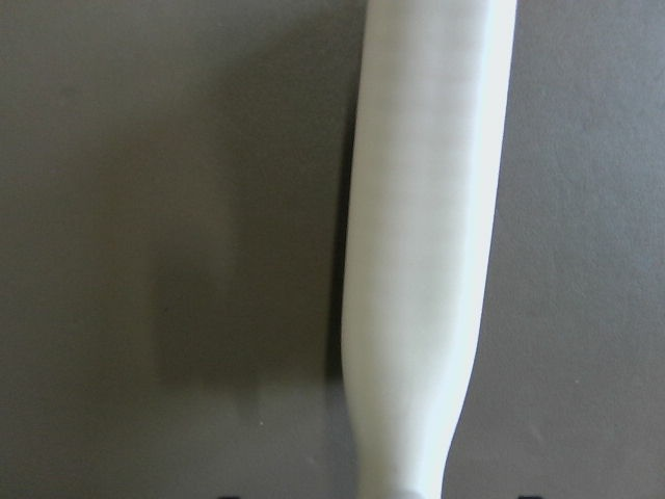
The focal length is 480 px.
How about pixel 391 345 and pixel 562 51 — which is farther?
pixel 562 51

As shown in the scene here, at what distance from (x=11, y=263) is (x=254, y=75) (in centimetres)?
12.2

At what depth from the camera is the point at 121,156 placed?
188mm

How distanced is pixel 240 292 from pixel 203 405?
0.05m

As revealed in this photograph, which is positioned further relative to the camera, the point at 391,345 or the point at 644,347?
the point at 644,347

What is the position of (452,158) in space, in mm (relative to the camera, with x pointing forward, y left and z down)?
(127, -31, -24)

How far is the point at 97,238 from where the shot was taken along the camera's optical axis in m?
0.19

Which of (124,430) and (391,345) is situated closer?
(391,345)

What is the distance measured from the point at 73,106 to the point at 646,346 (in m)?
0.25

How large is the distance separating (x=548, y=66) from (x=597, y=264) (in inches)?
3.15

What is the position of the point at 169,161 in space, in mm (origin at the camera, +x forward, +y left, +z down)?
(188, 64, -34)

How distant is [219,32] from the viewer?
183 millimetres

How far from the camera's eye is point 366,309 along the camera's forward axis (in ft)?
0.42

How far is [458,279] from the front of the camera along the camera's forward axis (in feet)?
0.42

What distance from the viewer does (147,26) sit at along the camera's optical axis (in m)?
0.18

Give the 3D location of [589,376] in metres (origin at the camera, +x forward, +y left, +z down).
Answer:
(0.195, -0.104, 0.052)

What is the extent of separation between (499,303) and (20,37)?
0.21m

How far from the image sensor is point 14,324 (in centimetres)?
19.3

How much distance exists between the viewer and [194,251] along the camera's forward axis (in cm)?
19.1

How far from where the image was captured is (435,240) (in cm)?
12.6

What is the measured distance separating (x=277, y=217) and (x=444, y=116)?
0.08 meters
